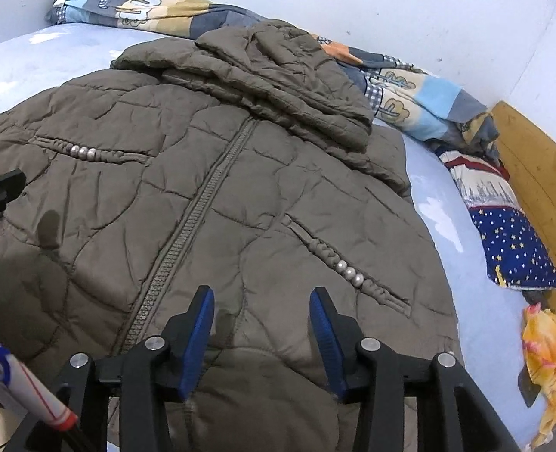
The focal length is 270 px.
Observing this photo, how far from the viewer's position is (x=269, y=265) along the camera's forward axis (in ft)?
0.614

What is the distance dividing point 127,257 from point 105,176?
81mm

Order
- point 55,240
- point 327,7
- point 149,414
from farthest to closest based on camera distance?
point 327,7 > point 55,240 > point 149,414

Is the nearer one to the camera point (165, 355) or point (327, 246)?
point (165, 355)

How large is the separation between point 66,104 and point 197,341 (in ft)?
1.005

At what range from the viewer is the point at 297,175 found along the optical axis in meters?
0.276

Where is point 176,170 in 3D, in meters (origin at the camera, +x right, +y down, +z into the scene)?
(-0.089, -0.049, 0.215)

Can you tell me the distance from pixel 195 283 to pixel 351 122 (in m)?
0.305

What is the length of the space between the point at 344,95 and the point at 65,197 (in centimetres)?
39.8

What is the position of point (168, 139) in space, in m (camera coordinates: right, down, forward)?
(-0.107, -0.086, 0.236)

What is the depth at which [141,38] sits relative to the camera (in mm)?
520

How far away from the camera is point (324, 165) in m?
0.307

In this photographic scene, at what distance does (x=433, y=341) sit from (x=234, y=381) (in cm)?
17.2

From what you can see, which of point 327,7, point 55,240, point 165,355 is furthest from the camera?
point 327,7

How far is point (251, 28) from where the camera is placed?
1.218ft

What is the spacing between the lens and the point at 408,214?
30.8 cm

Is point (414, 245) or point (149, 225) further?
point (414, 245)

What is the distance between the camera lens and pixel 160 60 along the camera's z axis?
0.290 m

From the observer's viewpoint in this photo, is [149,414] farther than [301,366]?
No

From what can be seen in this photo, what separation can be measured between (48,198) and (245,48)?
1.173 feet

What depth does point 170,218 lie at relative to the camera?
183 mm

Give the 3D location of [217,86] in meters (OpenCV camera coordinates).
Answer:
(-0.080, -0.189, 0.316)

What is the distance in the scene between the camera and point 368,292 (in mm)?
200
